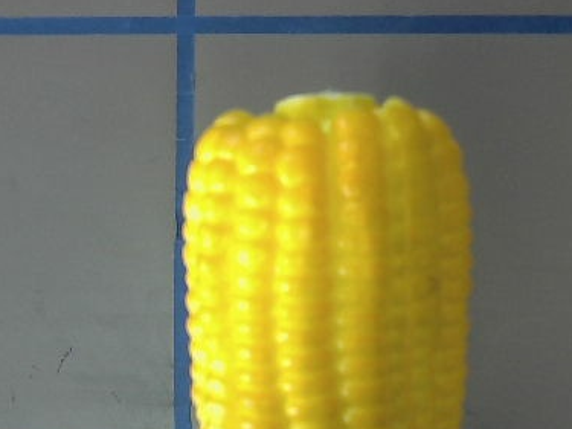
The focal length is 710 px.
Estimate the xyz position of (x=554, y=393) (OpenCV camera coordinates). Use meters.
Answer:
(0.149, 0.099, 0.390)

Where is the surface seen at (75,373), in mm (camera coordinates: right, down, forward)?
(-122, 92, 401)

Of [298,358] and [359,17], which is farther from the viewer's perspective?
[359,17]

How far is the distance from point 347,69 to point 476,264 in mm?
129

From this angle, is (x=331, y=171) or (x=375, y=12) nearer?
(x=331, y=171)

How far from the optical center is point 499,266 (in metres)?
0.39

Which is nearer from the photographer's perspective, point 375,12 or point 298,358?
point 298,358

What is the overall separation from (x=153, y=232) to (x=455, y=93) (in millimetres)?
184

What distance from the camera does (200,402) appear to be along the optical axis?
0.13m

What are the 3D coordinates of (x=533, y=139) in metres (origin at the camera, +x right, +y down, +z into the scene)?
(0.134, -0.040, 0.389)

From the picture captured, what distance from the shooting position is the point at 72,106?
1.309 feet

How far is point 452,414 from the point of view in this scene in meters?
0.13

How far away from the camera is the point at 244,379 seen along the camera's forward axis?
0.394 ft

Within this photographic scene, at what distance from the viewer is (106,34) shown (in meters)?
0.40

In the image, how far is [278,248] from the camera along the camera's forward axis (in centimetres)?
11.6

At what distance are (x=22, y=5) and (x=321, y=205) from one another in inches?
13.50

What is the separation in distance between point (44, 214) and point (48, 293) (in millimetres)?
46

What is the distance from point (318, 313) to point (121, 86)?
1.021 feet

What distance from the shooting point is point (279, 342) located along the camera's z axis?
0.12 meters

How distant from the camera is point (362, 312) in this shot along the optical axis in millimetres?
116
